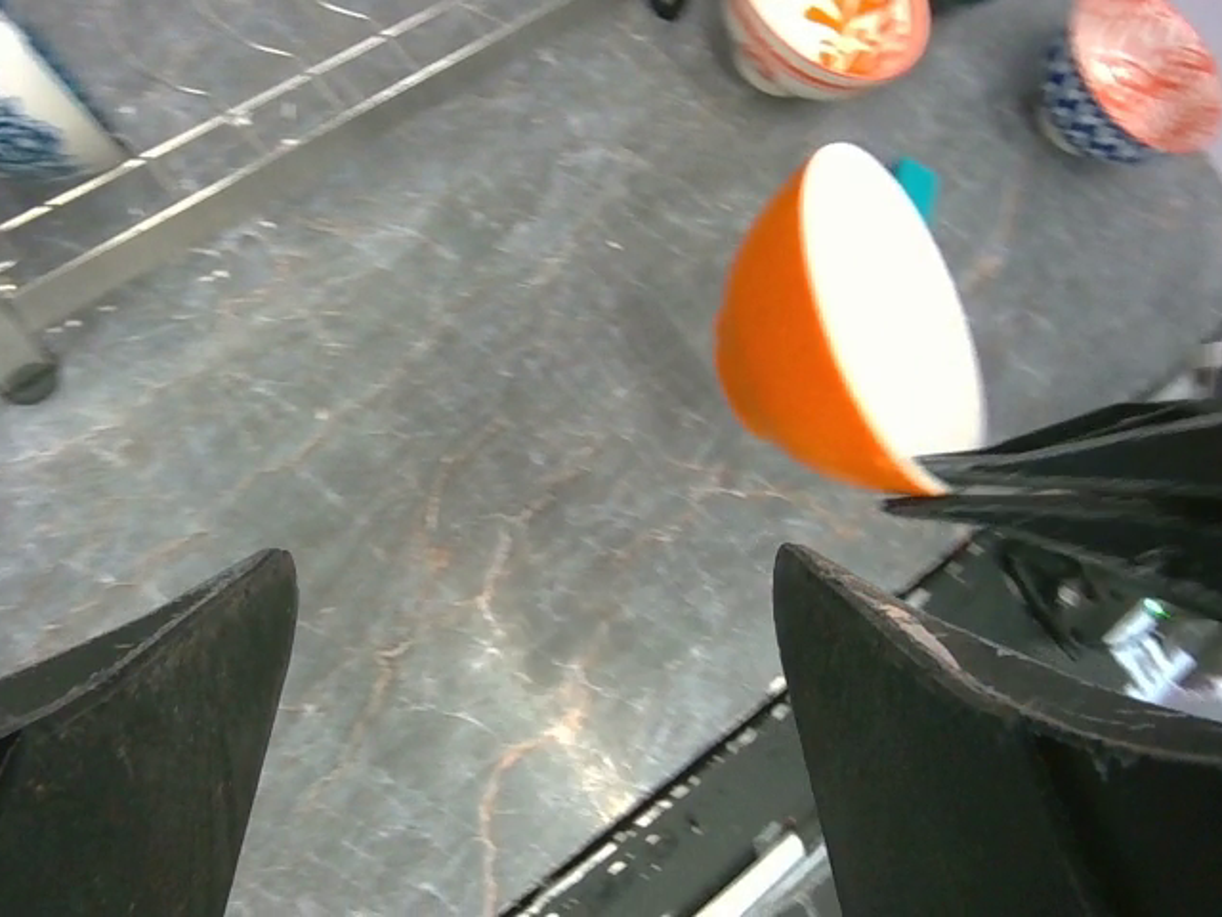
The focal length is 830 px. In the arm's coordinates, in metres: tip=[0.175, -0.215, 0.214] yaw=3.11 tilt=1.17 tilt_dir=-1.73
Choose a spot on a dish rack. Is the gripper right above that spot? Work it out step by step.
Dish rack: pixel (228, 100)
Spot straight below the gripper: (390, 636)
Error right in the image ≈ -0.083 m
Error up in the image ≈ 0.234 m
Image right, in the arm's axes = (cos(yaw), sin(yaw)) = (cos(3.11), sin(3.11)) = (-1.000, 0.032)
Image up, in the arm's axes = (-sin(yaw), cos(yaw)) = (-0.032, -1.000)
Move = error right · image right + error up · image up = -0.083 · (-1.000, 0.032) + 0.234 · (-0.032, -1.000) = (0.076, -0.237) m
Goal = tip + move = (0.175, -0.215) + (0.076, -0.237) = (0.251, -0.452) m
Distance to move = √(0.076² + (-0.237)²) = 0.249 m
Lined up (within 0.02 m)? 0.249 ≥ 0.02, so no
